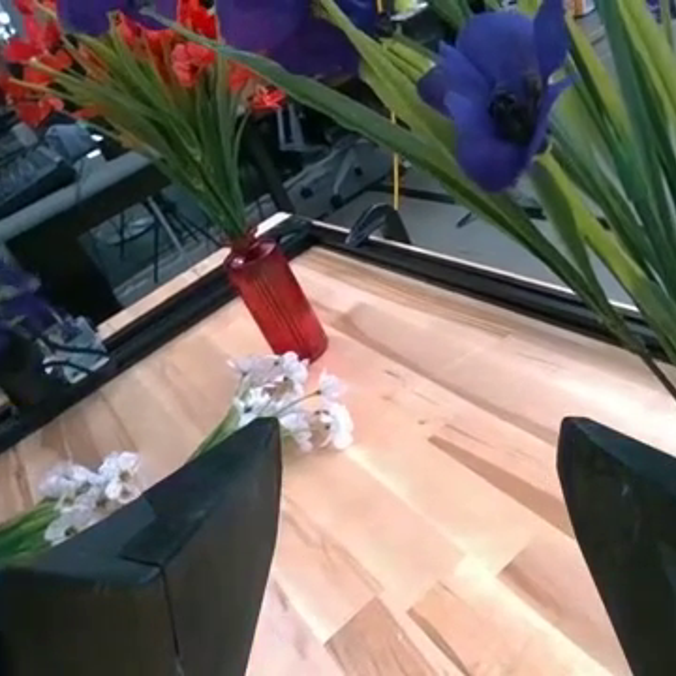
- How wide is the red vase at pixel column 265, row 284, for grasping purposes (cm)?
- I'd estimate 4.8 centimetres.
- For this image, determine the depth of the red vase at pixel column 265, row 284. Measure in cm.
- It's roughly 52.4 centimetres from the lens.
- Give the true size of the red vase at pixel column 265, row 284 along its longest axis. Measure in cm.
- Looks like 12.0 centimetres.
